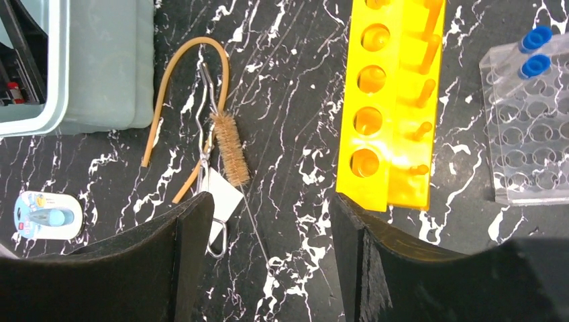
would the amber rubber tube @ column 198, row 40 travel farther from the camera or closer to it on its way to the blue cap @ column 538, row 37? Closer
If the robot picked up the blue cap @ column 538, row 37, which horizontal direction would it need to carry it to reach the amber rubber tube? Left
